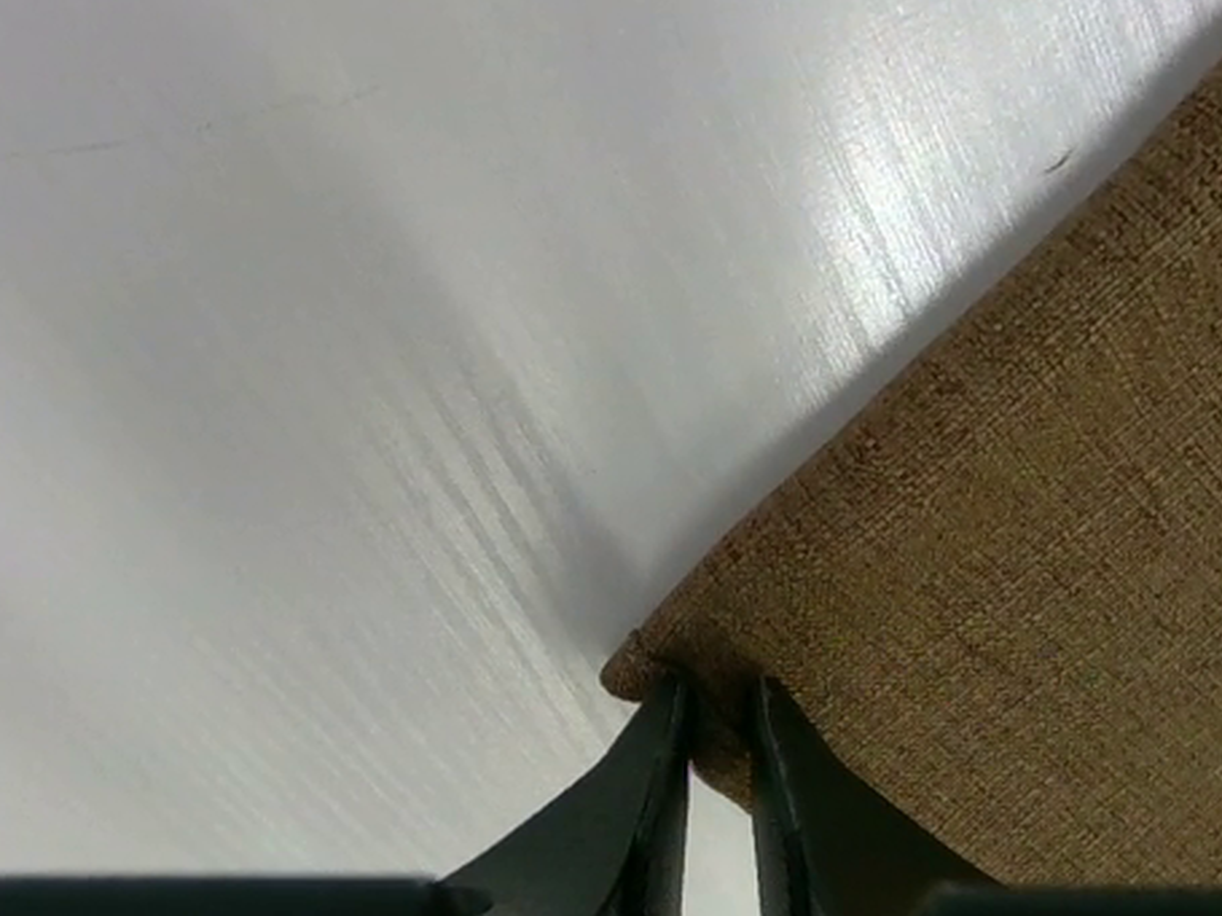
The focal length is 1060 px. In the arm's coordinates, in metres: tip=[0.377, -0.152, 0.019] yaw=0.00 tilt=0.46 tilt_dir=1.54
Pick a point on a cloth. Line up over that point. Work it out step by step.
Cloth: pixel (1193, 578)
Going straight down, the gripper lands at: (714, 707)
Offset right in the image: about 0.065 m
Offset up in the image: about 0.020 m
Image right, in the arm's axes = (cos(yaw), sin(yaw)) = (cos(0.00), sin(0.00)) = (1.000, 0.000)
Image up, in the arm's axes = (-sin(yaw), cos(yaw)) = (0.000, 1.000)
Move = offset right * image right + offset up * image up = 0.065 * (1.000, 0.000) + 0.020 * (0.000, 1.000) = (0.065, 0.020) m
Target = tip + move = (0.377, -0.152) + (0.065, 0.020) = (0.442, -0.132) m
Length of the move = sqrt(0.065^2 + 0.020^2) = 0.068 m
Already lined up (within 0.02 m)? 0.068 >= 0.02, so no
